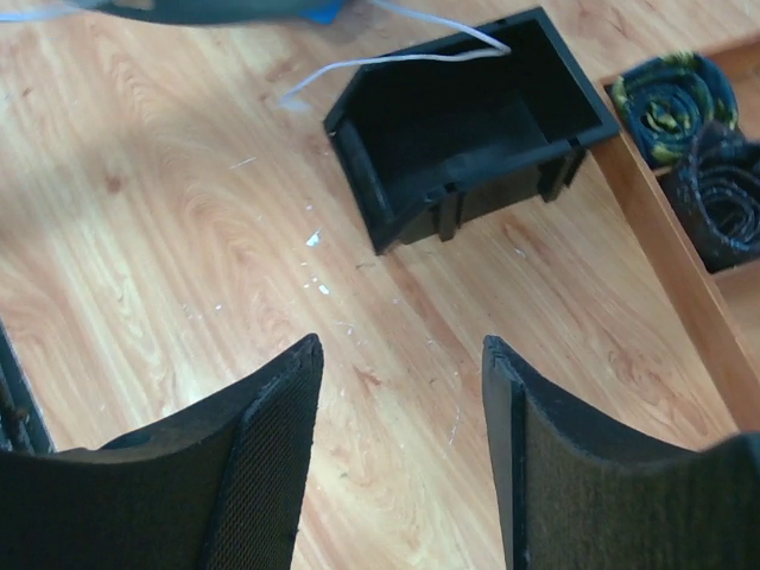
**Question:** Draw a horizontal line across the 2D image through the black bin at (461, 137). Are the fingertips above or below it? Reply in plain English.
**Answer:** In the 2D image, the fingertips are below the black bin at (461, 137).

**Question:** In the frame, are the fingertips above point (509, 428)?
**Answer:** Yes.

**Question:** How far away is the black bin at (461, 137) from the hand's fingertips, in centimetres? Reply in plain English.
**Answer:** I'd put it at 31.2 cm.

